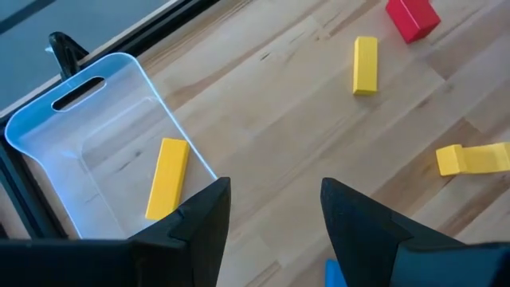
If the right half of the photo were blacked out, could you still see the red block located at (x=413, y=15)?
A. no
B. yes
A.
From the wrist camera's view, which side of the yellow arched block located at (x=486, y=159) faces toward the gripper: left or right?
A. left
B. right
A.
